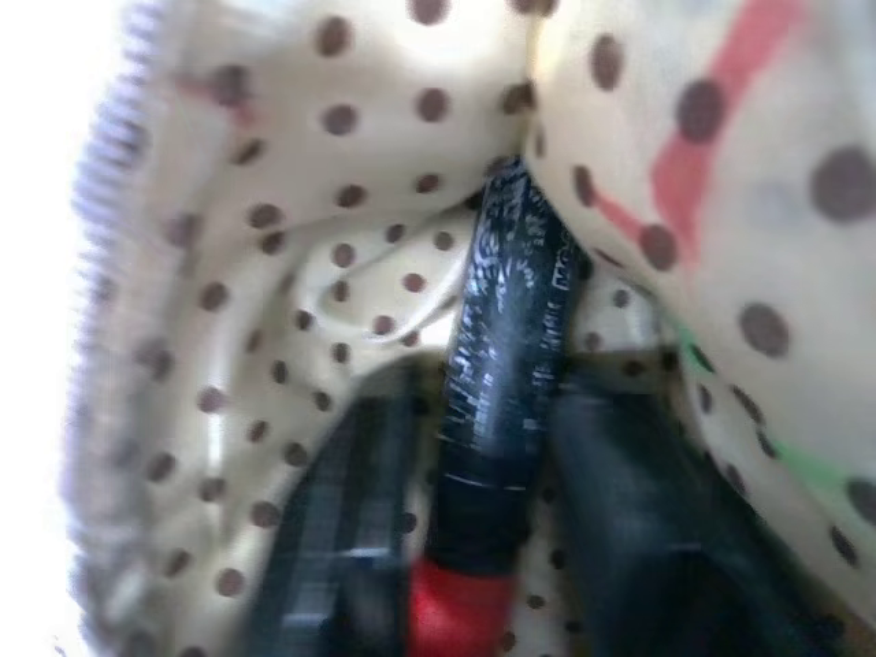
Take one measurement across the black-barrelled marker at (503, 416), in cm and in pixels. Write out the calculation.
True span ≈ 1.7 cm
Endpoints: (444, 404), (546, 426)
Span in pixels = √((546 - 444)² + (426 - 404)²) = 104 px
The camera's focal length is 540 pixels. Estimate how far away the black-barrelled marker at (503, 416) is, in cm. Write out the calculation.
Distance from the camera = focal length × true span / span in pixels = 540 × 1.7 / 104 = 8.8 cm
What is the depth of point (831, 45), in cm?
4.6
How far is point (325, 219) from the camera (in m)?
0.09
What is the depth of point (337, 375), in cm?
9.6
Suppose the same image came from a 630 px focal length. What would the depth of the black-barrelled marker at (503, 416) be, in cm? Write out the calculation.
Distance from the camera = focal length × true span / span in pixels = 630 × 1.7 / 104 = 10.3 cm
